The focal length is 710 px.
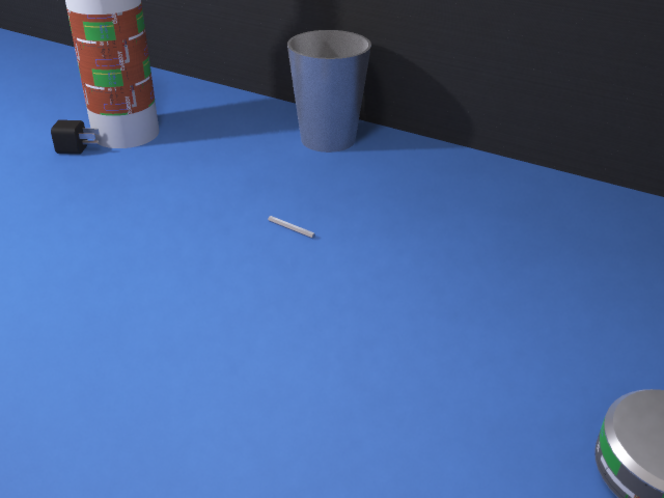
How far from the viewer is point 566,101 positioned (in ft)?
2.394

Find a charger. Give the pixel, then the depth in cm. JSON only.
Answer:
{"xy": [72, 136], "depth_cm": 77.1}

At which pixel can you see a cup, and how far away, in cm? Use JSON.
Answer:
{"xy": [328, 86], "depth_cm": 74.5}

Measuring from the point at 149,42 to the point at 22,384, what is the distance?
610 millimetres

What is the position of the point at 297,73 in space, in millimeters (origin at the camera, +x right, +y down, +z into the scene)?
(-37, -185, 752)

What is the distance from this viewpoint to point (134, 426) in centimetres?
47.7

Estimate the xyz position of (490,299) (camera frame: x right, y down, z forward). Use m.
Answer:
(0.131, 0.042, 0.592)

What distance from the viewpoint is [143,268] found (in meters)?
0.620

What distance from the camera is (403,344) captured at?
546 mm

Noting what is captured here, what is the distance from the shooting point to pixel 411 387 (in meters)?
0.510

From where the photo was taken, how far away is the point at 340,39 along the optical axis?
797mm

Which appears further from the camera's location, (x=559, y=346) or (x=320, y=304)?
(x=320, y=304)

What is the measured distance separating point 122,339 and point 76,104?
18.21 inches

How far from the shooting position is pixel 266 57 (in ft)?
2.933

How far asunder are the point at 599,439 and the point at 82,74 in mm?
618

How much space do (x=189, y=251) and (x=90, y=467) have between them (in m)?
0.236

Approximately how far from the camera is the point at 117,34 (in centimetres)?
73.1
